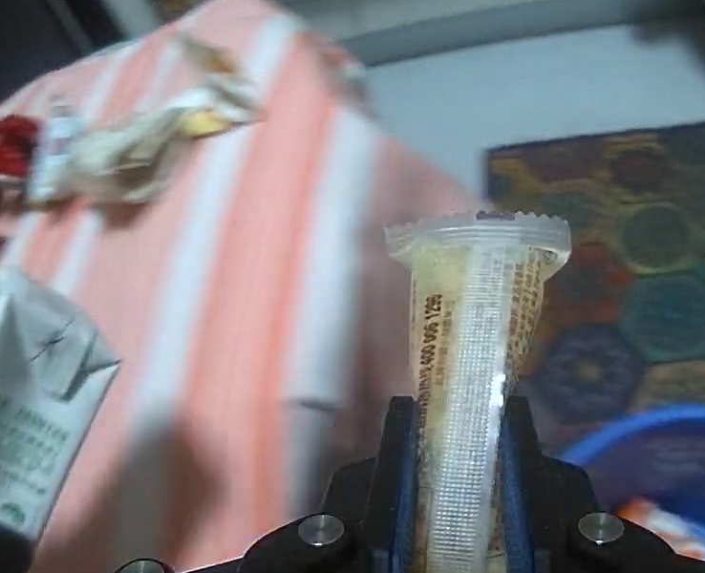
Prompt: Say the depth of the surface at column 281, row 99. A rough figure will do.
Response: 35 centimeters

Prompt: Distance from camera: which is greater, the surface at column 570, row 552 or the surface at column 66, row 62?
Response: The surface at column 66, row 62

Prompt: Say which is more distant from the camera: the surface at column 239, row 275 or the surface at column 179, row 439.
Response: The surface at column 239, row 275

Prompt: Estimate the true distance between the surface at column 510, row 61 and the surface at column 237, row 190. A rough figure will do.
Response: 89 centimeters

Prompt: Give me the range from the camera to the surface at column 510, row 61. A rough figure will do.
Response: 103 centimeters

